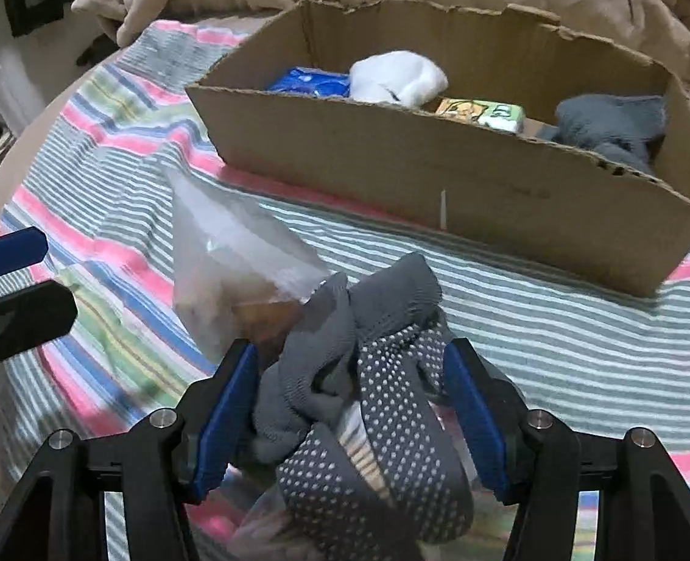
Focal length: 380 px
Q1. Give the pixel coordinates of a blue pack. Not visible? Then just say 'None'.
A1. (310, 82)

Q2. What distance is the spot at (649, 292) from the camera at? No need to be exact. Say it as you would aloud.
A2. Thirteen centimetres

